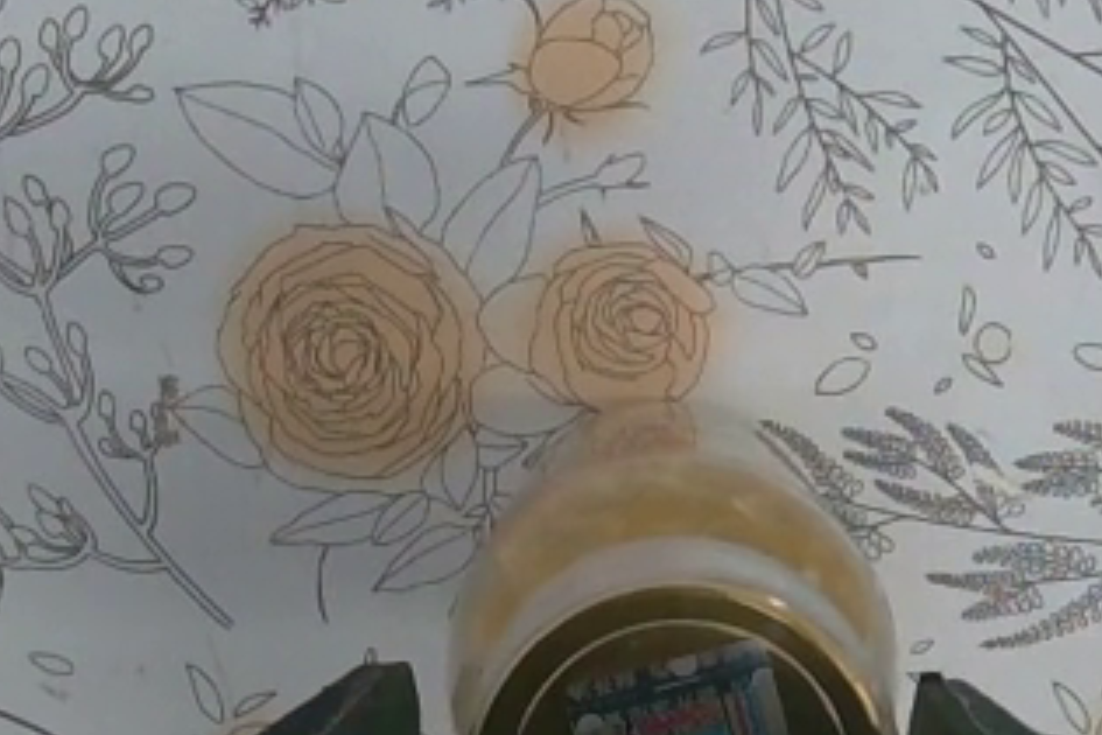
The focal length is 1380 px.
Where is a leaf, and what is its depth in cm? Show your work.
Position in the image: (257, 134)
Edges: (231, 86), (289, 197)
Apparent size = sqrt((289 - 231)^2 + (197 - 86)^2) = 125 px
Physical size: about 1.8 cm
Distance from the camera = focal length * physical size / apparent size = 1380 * 1.8 / 125 = 19.9 cm
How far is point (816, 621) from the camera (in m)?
0.123
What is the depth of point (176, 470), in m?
0.210
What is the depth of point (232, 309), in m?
0.205
